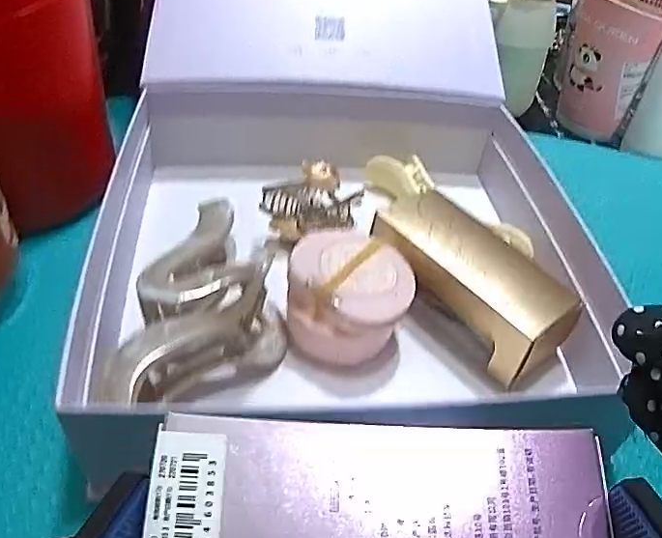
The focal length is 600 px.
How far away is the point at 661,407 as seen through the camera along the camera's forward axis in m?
0.132

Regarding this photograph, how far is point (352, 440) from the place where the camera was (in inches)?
4.30

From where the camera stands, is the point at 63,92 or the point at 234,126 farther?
the point at 234,126

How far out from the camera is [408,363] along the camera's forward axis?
264 mm

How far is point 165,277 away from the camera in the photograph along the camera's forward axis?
23.8 centimetres

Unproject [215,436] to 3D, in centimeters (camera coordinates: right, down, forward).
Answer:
(-2.2, 3.2, 10.9)

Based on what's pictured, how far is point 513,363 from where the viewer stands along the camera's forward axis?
24.3 cm

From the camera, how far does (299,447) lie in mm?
108

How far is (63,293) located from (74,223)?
0.057 m

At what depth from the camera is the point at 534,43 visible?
42.1 cm

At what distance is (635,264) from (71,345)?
323 millimetres

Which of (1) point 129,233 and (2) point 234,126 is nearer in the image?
(1) point 129,233

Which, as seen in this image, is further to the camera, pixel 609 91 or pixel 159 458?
pixel 609 91

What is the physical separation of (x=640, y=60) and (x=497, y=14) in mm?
134

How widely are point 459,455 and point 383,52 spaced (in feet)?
0.966

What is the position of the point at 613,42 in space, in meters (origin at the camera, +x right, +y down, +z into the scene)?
(0.225, -0.189, 0.420)

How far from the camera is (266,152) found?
36.0cm
